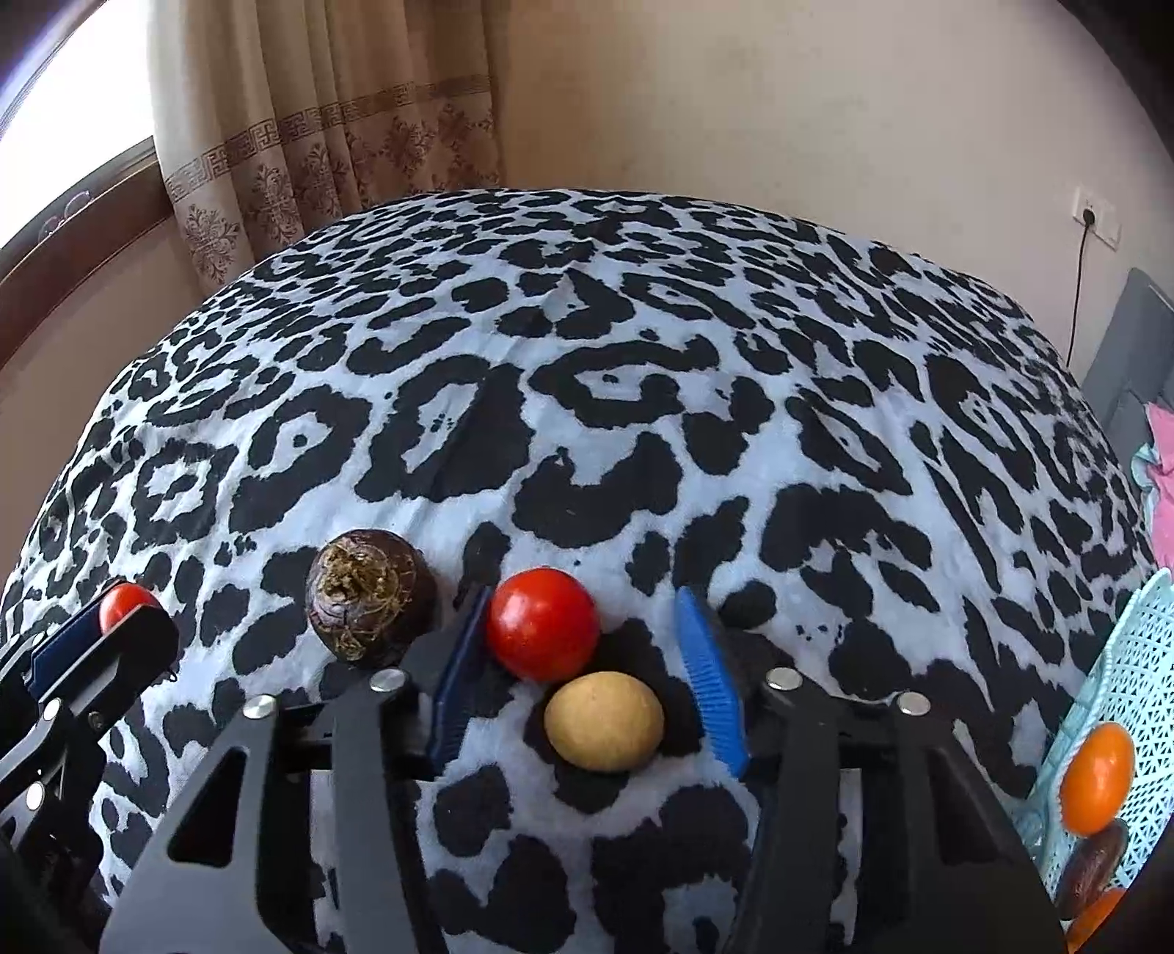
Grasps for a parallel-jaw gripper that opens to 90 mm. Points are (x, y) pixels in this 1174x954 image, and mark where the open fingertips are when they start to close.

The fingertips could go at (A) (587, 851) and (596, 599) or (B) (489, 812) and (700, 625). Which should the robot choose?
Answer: B

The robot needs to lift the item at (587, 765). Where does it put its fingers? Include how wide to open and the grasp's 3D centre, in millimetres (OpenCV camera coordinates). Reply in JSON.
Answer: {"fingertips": [[508, 730], [704, 710]], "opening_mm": 50, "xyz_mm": [6, 60, 101]}

